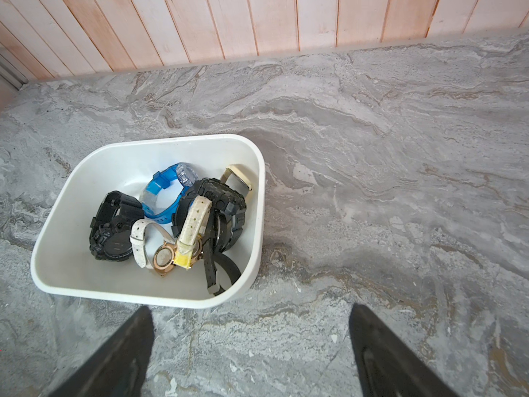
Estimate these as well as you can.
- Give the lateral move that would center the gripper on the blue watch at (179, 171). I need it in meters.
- Something like 0.094m left.
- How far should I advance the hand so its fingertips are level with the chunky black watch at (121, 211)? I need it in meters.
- I'd say 0.168m.
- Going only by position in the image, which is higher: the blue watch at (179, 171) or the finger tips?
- In the image, the blue watch at (179, 171) appears higher than the finger tips.
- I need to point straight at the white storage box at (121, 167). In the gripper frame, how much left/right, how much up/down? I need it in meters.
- Move 0.183m left and 0.047m down.
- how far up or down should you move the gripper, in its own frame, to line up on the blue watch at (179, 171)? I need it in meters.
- Move the gripper 0.038m down.
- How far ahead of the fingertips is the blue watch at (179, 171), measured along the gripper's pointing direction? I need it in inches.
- 8.3in forward.
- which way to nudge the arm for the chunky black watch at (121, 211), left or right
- Pretty sure it's left.
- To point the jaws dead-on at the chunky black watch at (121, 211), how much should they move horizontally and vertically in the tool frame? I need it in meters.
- Shift 0.151m left and 0.065m down.
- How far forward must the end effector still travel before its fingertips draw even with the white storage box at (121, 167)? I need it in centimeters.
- 24.2cm more.
